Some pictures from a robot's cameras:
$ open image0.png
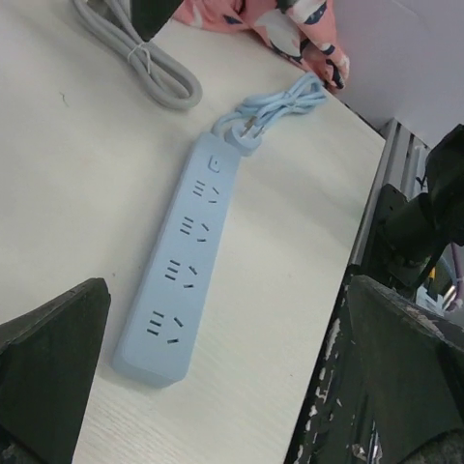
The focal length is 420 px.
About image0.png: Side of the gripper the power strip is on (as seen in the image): left
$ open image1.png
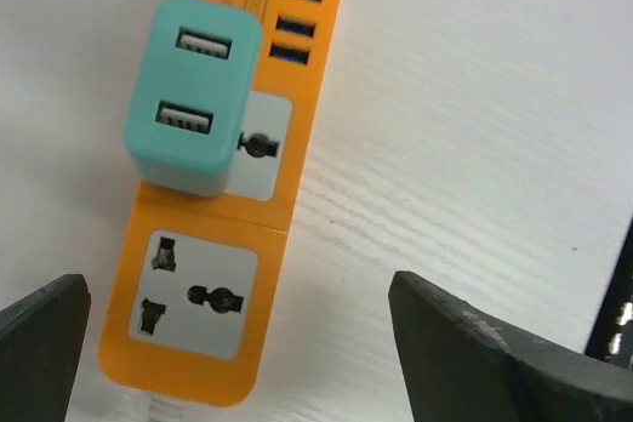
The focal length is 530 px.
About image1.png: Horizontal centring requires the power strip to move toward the right.
